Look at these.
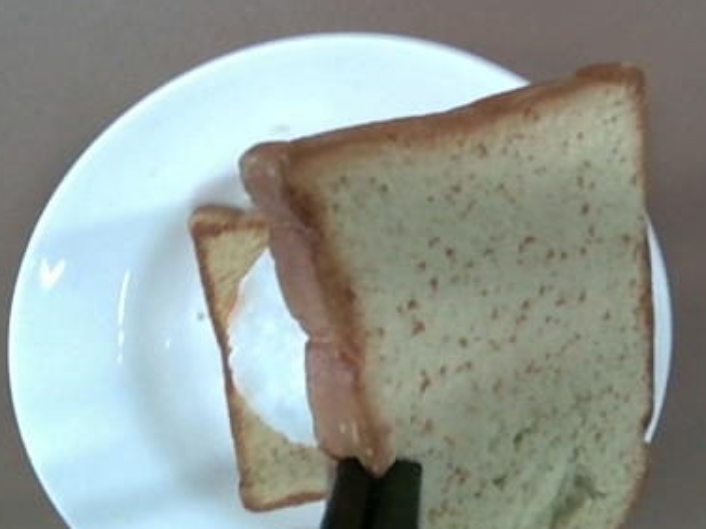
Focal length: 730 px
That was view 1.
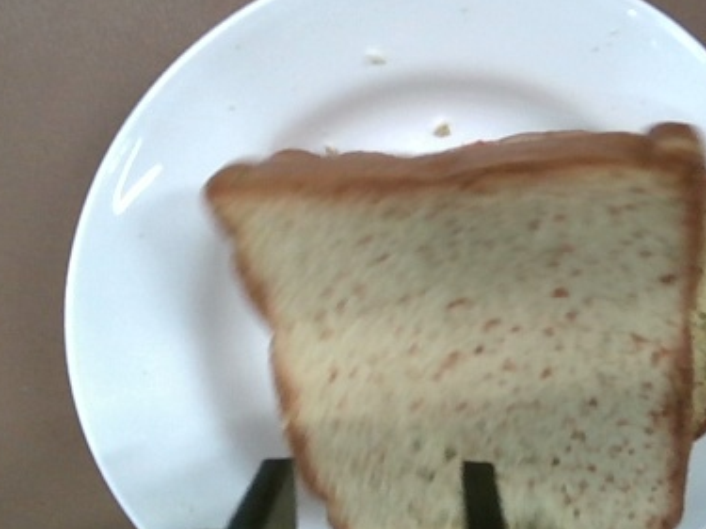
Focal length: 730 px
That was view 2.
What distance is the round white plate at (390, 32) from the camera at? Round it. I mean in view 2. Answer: 21 centimetres
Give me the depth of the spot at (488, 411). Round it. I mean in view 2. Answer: 18 centimetres
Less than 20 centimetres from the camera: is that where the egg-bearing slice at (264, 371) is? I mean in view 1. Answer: nope
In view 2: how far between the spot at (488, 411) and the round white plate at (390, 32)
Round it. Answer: 11 centimetres
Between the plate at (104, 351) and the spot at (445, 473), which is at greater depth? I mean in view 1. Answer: the plate at (104, 351)
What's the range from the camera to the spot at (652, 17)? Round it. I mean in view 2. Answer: 19 centimetres
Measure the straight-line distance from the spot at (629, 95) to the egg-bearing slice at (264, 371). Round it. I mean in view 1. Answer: 16 centimetres
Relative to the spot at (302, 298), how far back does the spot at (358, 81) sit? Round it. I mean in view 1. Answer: 8 centimetres
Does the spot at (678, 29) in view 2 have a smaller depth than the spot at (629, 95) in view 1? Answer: nope
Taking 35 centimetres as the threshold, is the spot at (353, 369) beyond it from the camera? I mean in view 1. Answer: nope
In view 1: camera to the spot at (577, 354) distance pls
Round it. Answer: 18 centimetres
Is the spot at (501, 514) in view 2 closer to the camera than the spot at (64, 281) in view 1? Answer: yep
